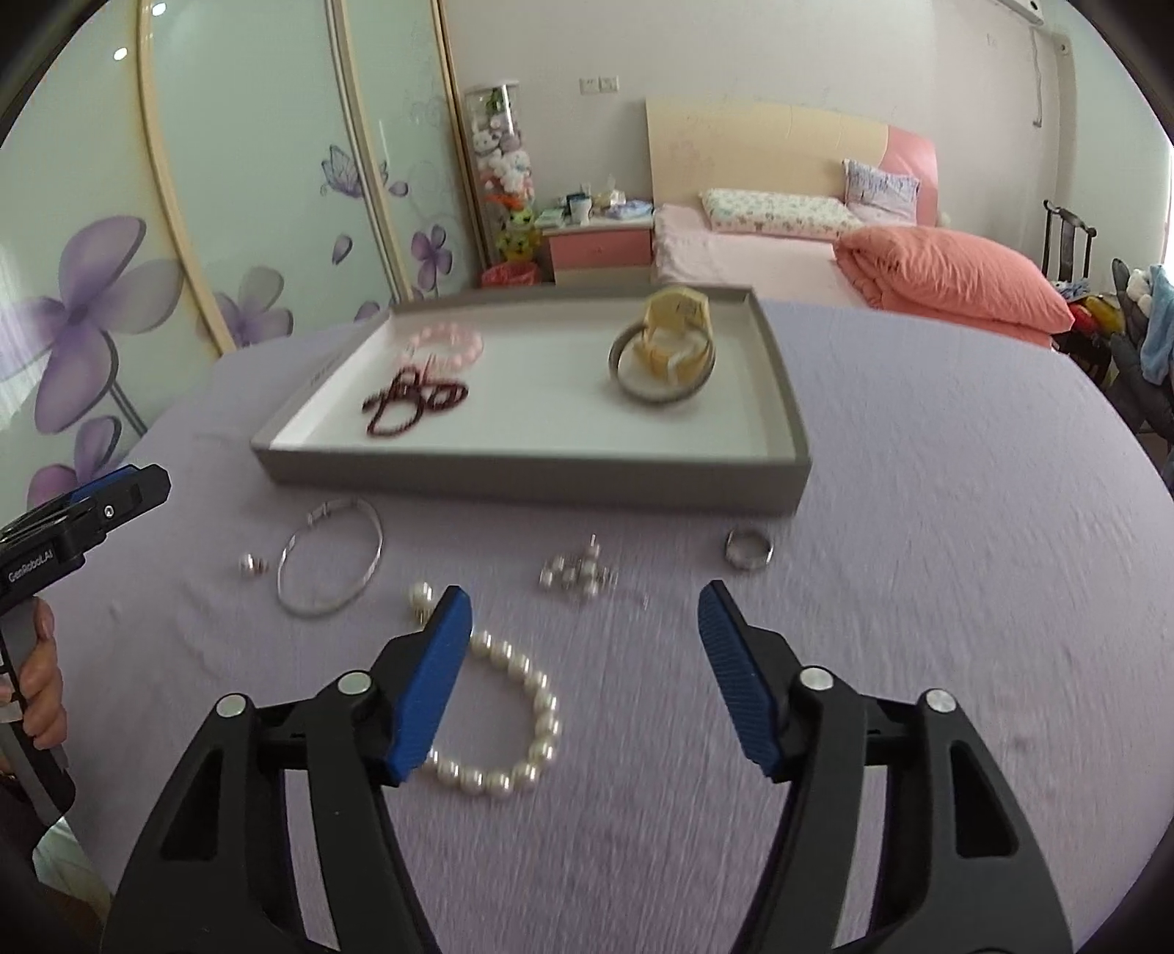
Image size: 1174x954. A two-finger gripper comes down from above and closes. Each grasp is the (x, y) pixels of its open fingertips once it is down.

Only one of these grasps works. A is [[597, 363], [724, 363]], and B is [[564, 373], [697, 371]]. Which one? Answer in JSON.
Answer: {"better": "A", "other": "finger_hits_object"}

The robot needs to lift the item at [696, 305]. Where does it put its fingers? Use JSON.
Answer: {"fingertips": [[597, 360], [726, 362]]}

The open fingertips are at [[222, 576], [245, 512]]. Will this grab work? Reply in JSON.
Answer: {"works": false, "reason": "misses"}

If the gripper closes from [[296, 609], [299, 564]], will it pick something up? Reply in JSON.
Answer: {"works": false, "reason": "misses"}

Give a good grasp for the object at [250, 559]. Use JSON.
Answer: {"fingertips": [[249, 588], [257, 549]]}

